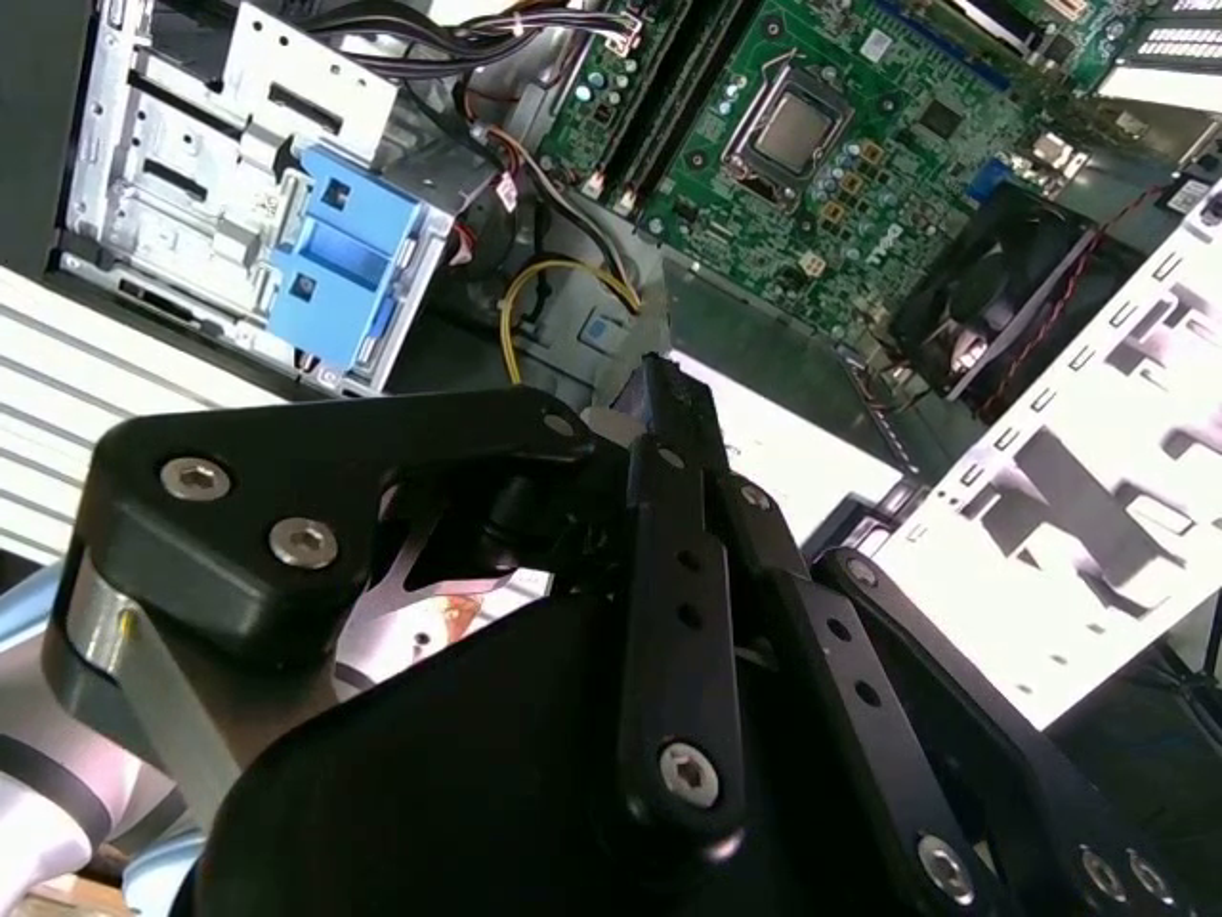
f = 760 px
**Not the length, the width: how wide is the cpu socket?**
around 4.9cm

**What is the distance between the camera and the cpu socket?**
around 40.7cm

